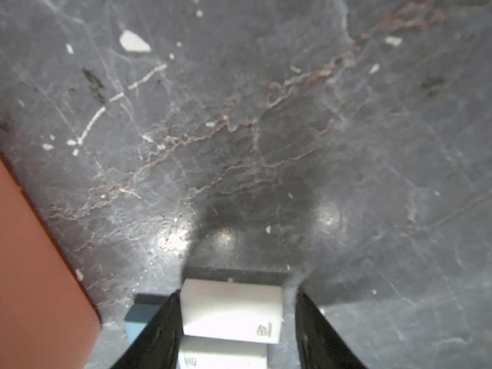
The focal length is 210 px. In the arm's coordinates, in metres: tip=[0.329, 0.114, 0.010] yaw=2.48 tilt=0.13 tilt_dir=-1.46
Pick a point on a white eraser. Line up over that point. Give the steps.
White eraser: at (232, 311)
Spot straight below the gripper: (243, 303)
Error right in the picture: about -0.004 m
Error up in the picture: about 0.001 m
Picture right, in the arm's axes = (cos(yaw), sin(yaw)) = (cos(2.48), sin(2.48)) = (-0.789, 0.614)
Picture up, in the arm's axes = (-sin(yaw), cos(yaw)) = (-0.614, -0.789)
Move = error right * picture right + error up * picture up = -0.004 * (-0.789, 0.614) + 0.001 * (-0.614, -0.789) = (0.003, -0.003) m
Target = tip + move = (0.329, 0.114) + (0.003, -0.003) = (0.332, 0.111) m
Length of the move = sqrt(0.003^2 + (-0.003)^2) = 0.004 m
Lined up before the move (within 0.02 m)? 0.004 < 0.02, so yes
